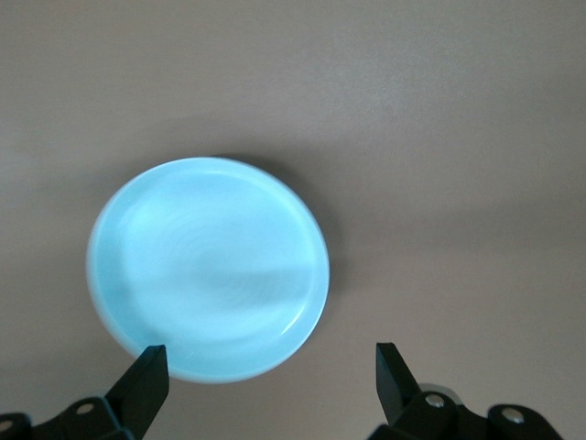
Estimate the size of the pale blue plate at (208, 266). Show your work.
Real size ≈ 19.0 cm
Edges: (87, 269), (328, 269)
Apparent size = 328 - 87 = 241 px
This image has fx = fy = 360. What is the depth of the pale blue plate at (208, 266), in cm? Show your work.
Depth = focal length × real size / apparent size = 360 × 19.0 / 241 = 28.4 cm
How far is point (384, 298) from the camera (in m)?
0.301
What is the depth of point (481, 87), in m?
0.261
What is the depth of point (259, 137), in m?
0.270
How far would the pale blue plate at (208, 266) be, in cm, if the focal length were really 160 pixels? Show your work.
Depth = focal length × real size / apparent size = 160 × 19.0 / 241 = 12.6 cm
